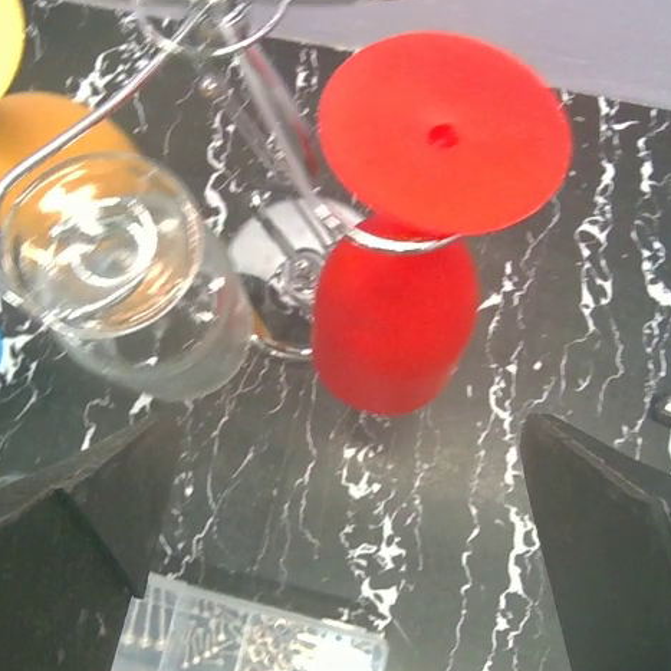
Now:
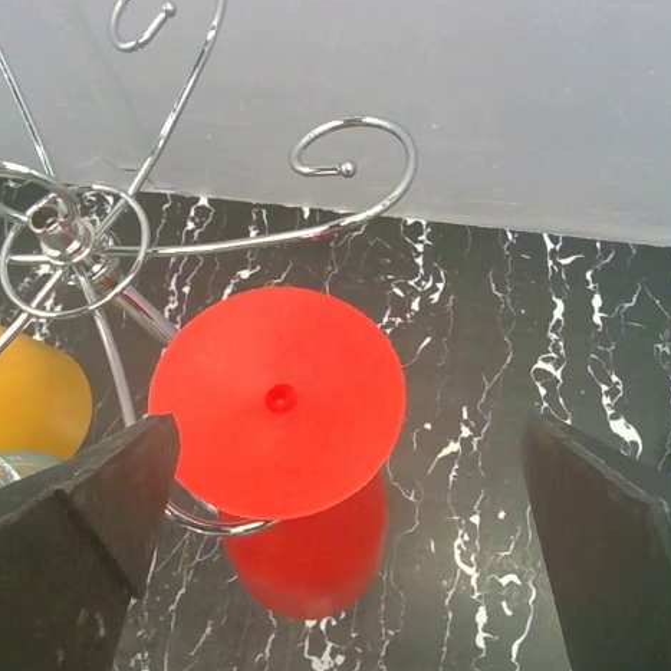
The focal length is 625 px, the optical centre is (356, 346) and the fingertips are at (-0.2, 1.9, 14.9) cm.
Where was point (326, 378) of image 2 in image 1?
[491, 124]
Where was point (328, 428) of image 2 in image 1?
[483, 168]
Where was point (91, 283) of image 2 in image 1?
[228, 27]
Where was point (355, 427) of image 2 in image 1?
[507, 169]
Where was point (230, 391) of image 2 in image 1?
[397, 117]
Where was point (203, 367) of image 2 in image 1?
[376, 88]
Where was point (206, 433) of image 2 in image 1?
[369, 157]
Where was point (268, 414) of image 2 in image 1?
[427, 148]
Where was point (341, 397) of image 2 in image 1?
[494, 142]
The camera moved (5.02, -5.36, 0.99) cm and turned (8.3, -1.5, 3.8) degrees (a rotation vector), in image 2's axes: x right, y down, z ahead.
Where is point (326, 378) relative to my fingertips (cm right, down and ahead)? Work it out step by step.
Match in image 1: (491, 124)
Lens distortion: small
Corrected for the turn = (491, 124) rotated by (-8.3, 1.5, -3.8) degrees = (491, 212)
Parallax in y = 212 - 378 = -166 px
Pixels from centre = 212 - 346 = -134 px
Depth = (focal length · move down - pixels from centre · move ahead) / parallax = (625 · (-5.36) - (-134) · 0.99) / (-166) = (-3350 - (-132.66)) / (-166) = -3217.34 / (-166) = 19.4 cm
Right of the camera = (x - centre x) · depth / focal length = (326 - 356) · 19.4 / 625 = -0.9 cm
Down from the camera = (y - centre y) · depth / focal length = (378 - 346) · 19.4 / 625 = 1.0 cm
Offset = (right, down, depth) - fingertips = (-0.9, 1.0, 19.4) - (-0.2, 1.9, 14.9) = (-0.7, -0.9, 4.5) cm
Is that point where the fingertips would close? no
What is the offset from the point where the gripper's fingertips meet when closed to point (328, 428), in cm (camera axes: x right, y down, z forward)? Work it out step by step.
Match in image 1: (483, 168)
Lens distortion: small
Corrected for the turn = (483, 168) rotated by (-8.3, 1.5, -3.8) degrees = (487, 254)
Parallax in y = 254 - 428 = -174 px
Pixels from centre = 254 - 346 = -92 px
Depth = (focal length · move down - pixels from centre · move ahead) / parallax = (625 · (-5.36) - (-92) · 0.99) / (-174) = (-3350 - (-91.08)) / (-174) = -3258.92 / (-174) = 18.7 cm
Right of the camera = (x - centre x) · depth / focal length = (328 - 356) · 18.7 / 625 = -0.8 cm
Down from the camera = (y - centre y) · depth / focal length = (428 - 346) · 18.7 / 625 = 2.5 cm
Offset = (right, down, depth) - fingertips = (-0.8, 2.5, 18.7) - (-0.2, 1.9, 14.9) = (-0.6, 0.6, 3.8) cm
Is that point where the fingertips would close? no
